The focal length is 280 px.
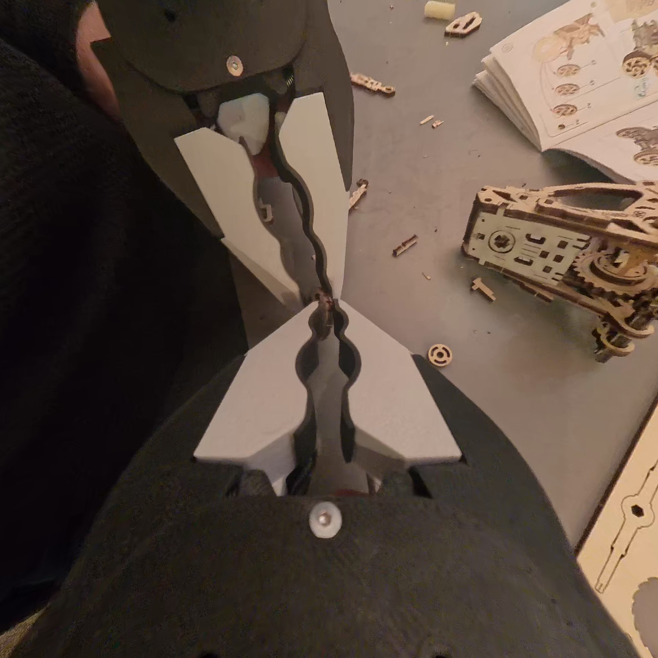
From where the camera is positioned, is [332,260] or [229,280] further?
[229,280]

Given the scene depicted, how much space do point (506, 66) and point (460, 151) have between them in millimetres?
62

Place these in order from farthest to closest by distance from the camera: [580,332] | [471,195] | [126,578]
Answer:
[471,195], [580,332], [126,578]

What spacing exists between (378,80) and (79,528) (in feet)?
1.283

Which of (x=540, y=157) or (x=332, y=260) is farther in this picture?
(x=540, y=157)

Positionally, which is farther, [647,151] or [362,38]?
[362,38]

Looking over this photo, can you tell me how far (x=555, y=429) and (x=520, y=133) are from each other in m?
0.206

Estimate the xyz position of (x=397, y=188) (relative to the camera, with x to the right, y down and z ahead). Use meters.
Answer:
(0.051, -0.104, 0.204)

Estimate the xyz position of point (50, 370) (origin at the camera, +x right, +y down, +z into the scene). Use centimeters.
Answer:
(-12.6, 1.9, 12.5)

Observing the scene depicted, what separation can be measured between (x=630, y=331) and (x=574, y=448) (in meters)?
0.061

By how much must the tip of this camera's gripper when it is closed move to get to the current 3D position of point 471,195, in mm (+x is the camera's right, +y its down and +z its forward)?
(99, -78, 40)

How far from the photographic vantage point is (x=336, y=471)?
5.87 inches

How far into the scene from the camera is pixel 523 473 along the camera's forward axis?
0.061 m

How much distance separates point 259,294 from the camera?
0.192 metres

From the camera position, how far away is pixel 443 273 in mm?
177

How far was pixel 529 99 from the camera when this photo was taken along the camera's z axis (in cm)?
19.3

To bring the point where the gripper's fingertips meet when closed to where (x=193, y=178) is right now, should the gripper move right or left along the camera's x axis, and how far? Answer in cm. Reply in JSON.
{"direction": "left", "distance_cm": 5.8}

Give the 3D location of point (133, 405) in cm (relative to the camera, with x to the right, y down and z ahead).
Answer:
(-11.3, 4.4, 16.0)

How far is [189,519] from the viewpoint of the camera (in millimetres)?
49

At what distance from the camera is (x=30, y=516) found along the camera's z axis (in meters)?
0.130

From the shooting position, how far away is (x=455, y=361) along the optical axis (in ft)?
0.520

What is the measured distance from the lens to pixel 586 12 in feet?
0.621

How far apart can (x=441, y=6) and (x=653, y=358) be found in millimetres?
333

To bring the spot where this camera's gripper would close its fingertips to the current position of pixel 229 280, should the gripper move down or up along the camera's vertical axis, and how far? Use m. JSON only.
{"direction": "up", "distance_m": 0.021}

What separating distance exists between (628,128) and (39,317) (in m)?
0.344

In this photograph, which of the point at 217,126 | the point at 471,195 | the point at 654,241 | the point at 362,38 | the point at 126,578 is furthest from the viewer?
the point at 362,38

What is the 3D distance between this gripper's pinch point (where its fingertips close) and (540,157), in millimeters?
187
